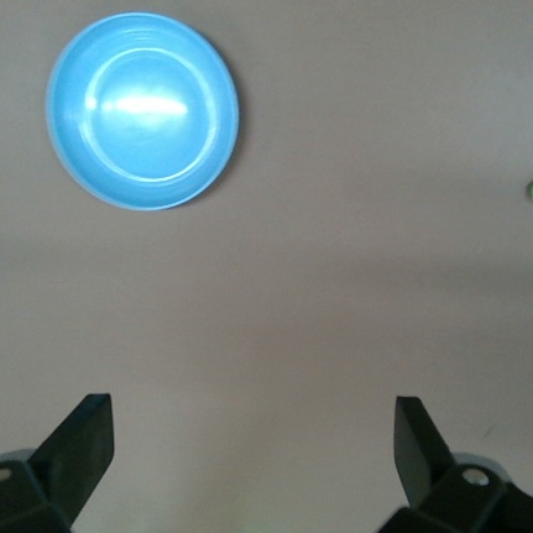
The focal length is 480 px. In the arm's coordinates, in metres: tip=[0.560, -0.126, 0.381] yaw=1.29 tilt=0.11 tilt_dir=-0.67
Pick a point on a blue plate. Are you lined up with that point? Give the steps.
Blue plate: at (141, 109)
Where the gripper would land: (288, 233)
Gap right in the picture ≈ -0.153 m
Gap up in the picture ≈ 0.138 m
Picture right, in the arm's axes = (cos(yaw), sin(yaw)) = (cos(1.29), sin(1.29)) = (0.277, 0.961)
Picture up, in the arm's axes = (-sin(yaw), cos(yaw)) = (-0.961, 0.277)
Move = gap right × picture right + gap up × picture up = -0.153 × (0.277, 0.961) + 0.138 × (-0.961, 0.277) = (-0.175, -0.109) m
Target = tip + move = (0.560, -0.126) + (-0.175, -0.109) = (0.385, -0.235) m
Distance to move = √((-0.175)² + (-0.109)²) = 0.206 m
Lined up (within 0.02 m)? 0.206 ≥ 0.02, so no
